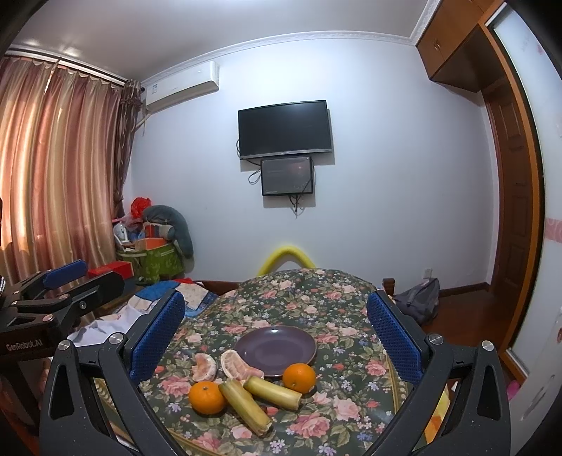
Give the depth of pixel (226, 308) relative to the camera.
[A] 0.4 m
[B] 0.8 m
B

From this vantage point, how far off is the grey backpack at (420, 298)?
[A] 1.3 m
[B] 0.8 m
A

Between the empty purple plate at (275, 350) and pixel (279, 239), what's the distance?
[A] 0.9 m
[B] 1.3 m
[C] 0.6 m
B

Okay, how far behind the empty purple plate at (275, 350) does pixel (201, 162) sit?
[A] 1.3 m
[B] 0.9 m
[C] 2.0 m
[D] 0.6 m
A

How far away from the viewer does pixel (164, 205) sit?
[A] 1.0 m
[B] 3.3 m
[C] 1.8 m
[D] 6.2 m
C

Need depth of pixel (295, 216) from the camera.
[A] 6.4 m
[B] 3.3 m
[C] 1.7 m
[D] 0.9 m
C

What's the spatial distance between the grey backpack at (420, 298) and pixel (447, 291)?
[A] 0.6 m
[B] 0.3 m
A

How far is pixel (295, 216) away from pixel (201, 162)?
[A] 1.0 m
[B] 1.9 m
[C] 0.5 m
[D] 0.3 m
A

